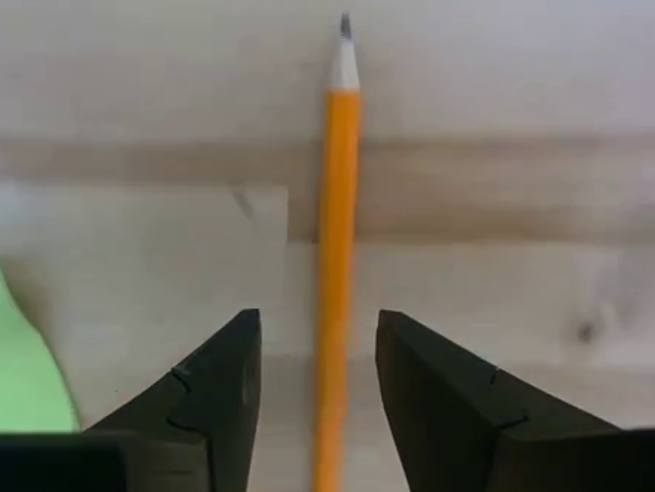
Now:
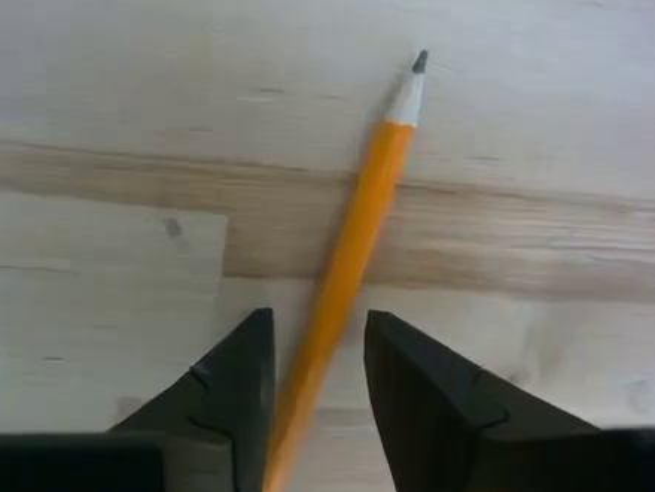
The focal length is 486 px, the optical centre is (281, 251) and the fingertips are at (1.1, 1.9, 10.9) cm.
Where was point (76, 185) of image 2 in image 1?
[167, 174]
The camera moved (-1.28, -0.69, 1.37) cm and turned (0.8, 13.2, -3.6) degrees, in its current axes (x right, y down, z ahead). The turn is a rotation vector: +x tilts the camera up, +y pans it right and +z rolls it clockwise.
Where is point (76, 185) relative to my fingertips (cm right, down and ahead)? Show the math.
Same point in image 1: (167, 174)
Lens distortion: small
Without the rotation = (167, 174) rotated by (-0.8, -13.2, 3.6) degrees = (46, 163)
Parallax in x = 46 - 76 = -30 px
Pixels from centre = 46 - 281 = -235 px
Depth = (focal length * move right - pixels from centre * move ahead) / parallax = (486 * (-1.28) - (-235) * 1.37) / (-30) = (-622.08 - (-321.95)) / (-30) = -300.13 / (-30) = 10.0 cm
Right of the camera = (x - centre x) * depth / focal length = (76 - 281) * 10.0 / 486 = -4.2 cm
Down from the camera = (y - centre y) * depth / focal length = (185 - 251) * 10.0 / 486 = -1.4 cm
From the fingertips = (right, down, depth) - fingertips = (-4.2, -1.4, 10.0) - (1.1, 1.9, 10.9) = (-5.3, -3.3, -0.9) cm
Between the fingers? no
